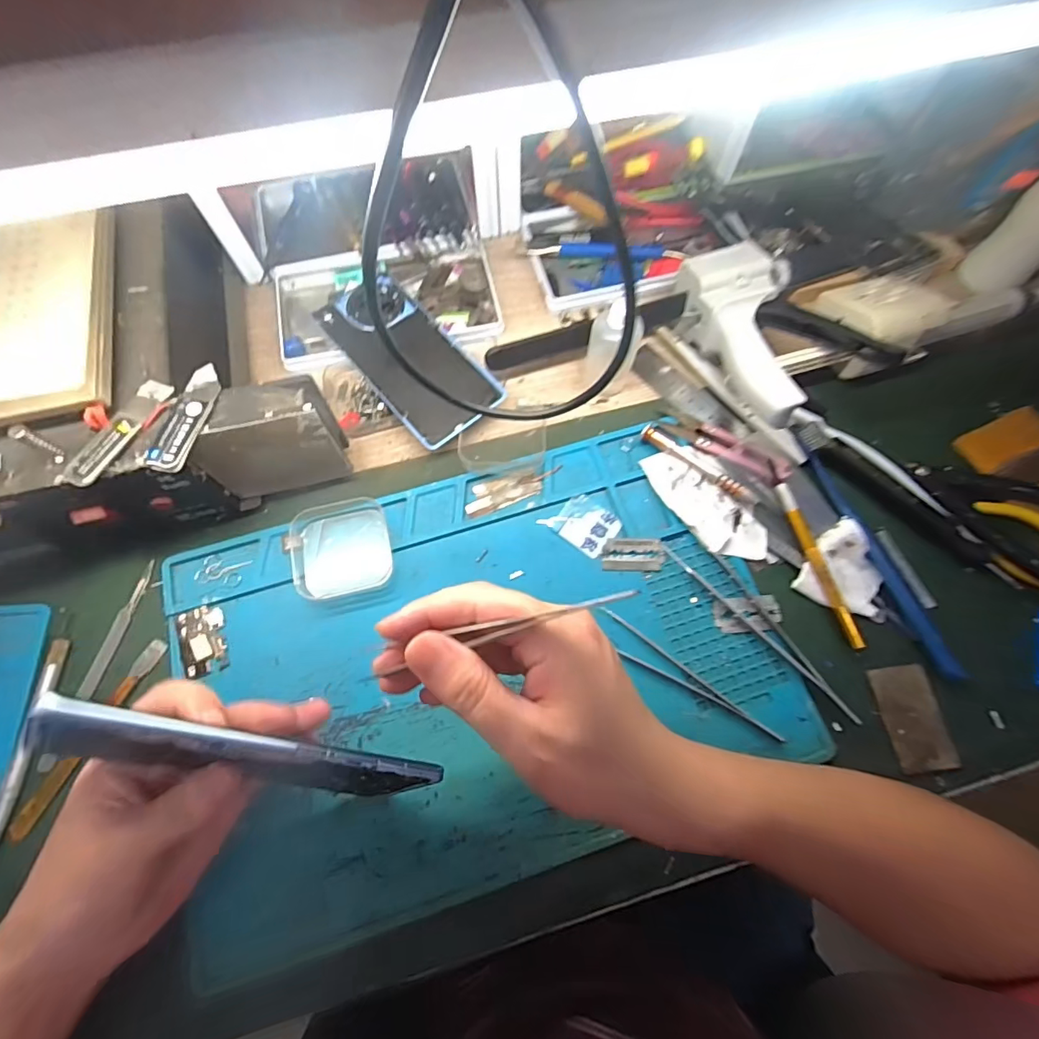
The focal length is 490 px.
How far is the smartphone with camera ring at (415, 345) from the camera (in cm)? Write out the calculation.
Edge pixels: (340, 293), (468, 429)
Physical span ≈ 14.6 cm
Apparent span = √((468 − 340)² + (429 − 293)²) = 187 px
Depth = focal length × physical span / apparent span = 490 × 14.6 / 187 = 38.3 cm
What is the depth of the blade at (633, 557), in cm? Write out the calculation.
Edge pixels: (601, 555), (667, 558)
Physical span ≈ 4.6 cm
Apparent span = √((667 − 601)² + (558 − 555)²) = 66 px
Depth = focal length × physical span / apparent span = 490 × 4.6 / 66 = 34.2 cm
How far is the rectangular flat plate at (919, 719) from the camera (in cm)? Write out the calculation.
Edge pixels: (892, 666), (934, 773)
Physical span ≈ 7.1 cm
Apparent span = √((934 − 892)² + (773 − 666)²) = 115 px
Depth = focal length × physical span / apparent span = 490 × 7.1 / 115 = 30.3 cm
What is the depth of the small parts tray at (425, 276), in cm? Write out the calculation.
Edge pixels: (276, 322), (494, 286)
Physical span ≈ 18.4 cm
Apparent span = √((494 − 276)² + (322 − 286)²) = 221 px
Depth = focal length × physical span / apparent span = 490 × 18.4 / 221 = 40.8 cm
